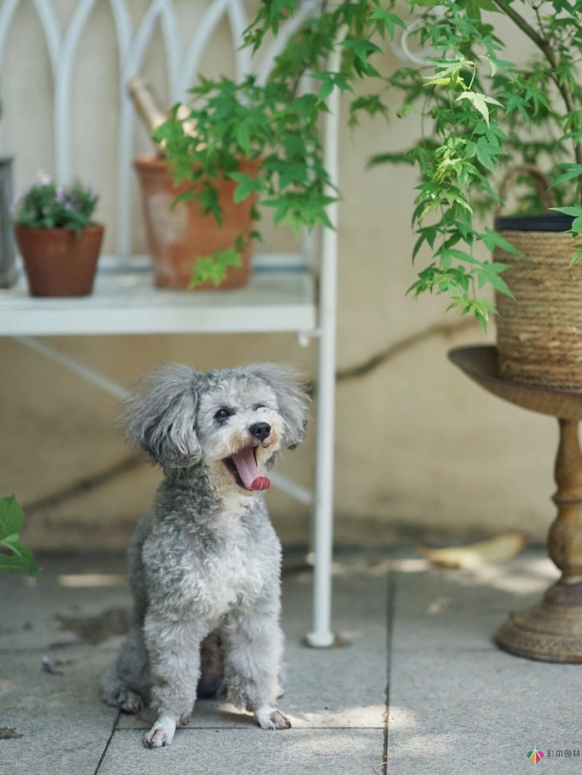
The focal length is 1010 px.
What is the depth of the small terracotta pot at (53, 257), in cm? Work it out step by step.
Endpoints: (15, 233), (103, 233)
Physical size ≈ 25.7 cm
Size in pixels = 103 − 15 = 88 px
Distance = focal length × physical size ÷ size in pixels = 1010 × 25.7 ÷ 88 = 295.0 cm
